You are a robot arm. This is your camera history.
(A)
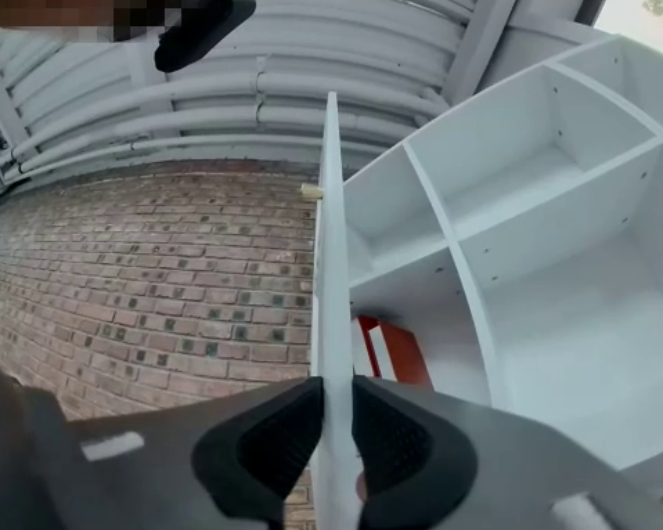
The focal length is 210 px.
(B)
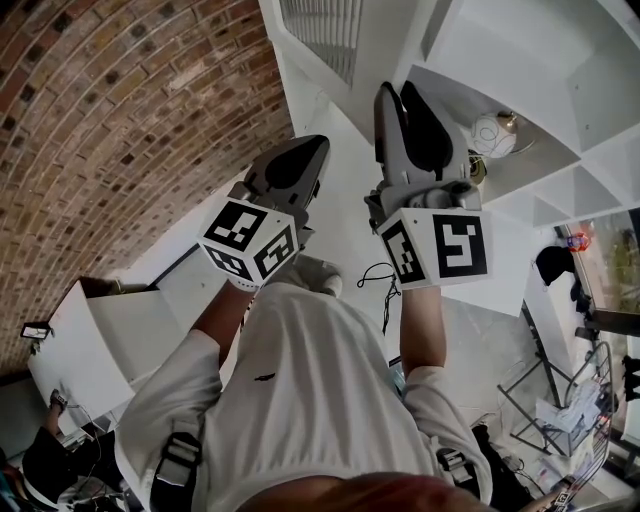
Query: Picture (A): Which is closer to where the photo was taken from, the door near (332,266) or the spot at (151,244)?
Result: door near (332,266)
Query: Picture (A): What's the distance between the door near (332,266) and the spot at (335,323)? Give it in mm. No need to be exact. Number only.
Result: 37
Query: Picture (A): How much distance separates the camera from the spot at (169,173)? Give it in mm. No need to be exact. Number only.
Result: 1006
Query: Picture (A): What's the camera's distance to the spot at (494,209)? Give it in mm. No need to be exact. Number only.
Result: 470
